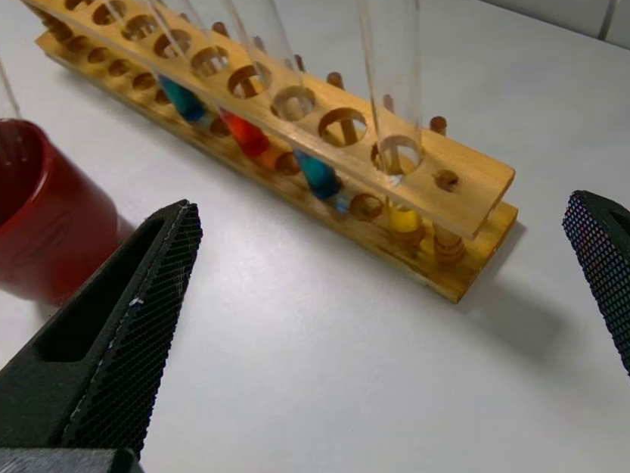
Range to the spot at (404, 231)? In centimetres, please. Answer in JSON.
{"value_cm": 27.1}
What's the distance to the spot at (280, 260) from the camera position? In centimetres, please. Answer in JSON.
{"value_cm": 29.8}
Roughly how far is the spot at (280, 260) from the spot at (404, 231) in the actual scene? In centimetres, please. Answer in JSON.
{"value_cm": 7.6}
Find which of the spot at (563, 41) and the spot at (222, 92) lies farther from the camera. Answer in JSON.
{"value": "spot at (563, 41)"}
